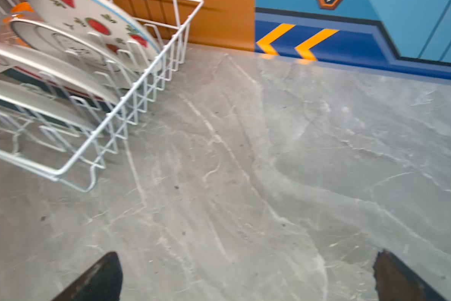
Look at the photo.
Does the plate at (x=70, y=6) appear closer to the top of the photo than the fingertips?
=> Yes.
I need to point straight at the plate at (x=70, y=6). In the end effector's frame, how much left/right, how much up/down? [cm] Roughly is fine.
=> Shift 26 cm to the left and 6 cm up.
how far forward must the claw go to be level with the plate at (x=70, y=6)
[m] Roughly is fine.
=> Looks like 0.35 m.
